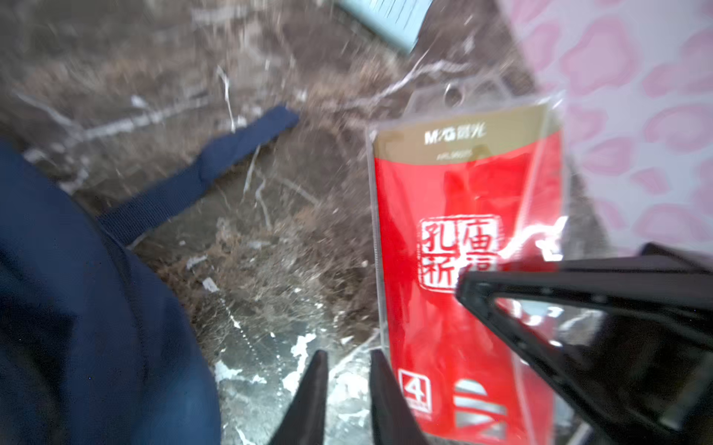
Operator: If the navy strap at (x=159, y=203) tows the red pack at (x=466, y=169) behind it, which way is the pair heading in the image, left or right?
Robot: Left.
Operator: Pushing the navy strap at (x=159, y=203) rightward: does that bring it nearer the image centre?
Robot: Yes.
